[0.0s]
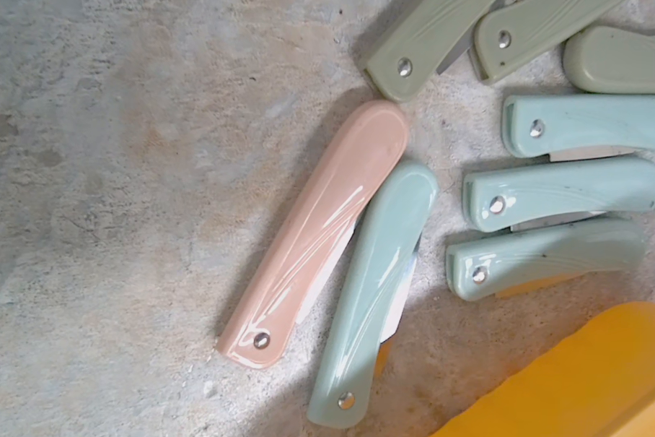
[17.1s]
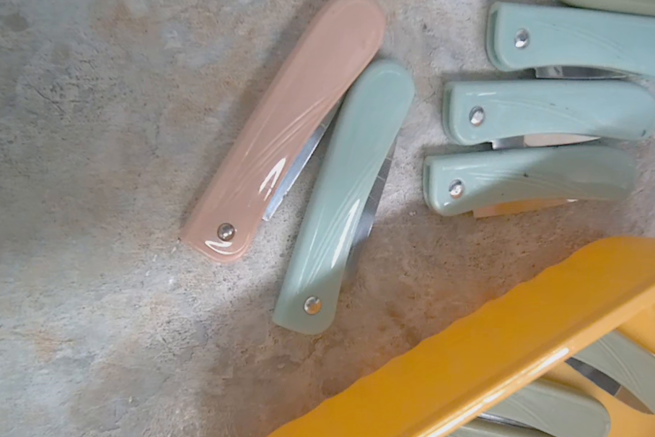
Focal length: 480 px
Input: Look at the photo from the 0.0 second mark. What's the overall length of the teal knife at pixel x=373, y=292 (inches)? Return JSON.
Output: {"result_in": 3.7}
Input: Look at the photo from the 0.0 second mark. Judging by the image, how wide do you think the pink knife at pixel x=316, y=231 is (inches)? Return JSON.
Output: {"result_in": 0.8}
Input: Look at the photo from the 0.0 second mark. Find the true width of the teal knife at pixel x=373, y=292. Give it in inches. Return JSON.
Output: {"result_in": 0.9}
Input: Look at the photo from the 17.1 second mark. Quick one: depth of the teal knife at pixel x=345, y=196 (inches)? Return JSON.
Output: {"result_in": 6.7}
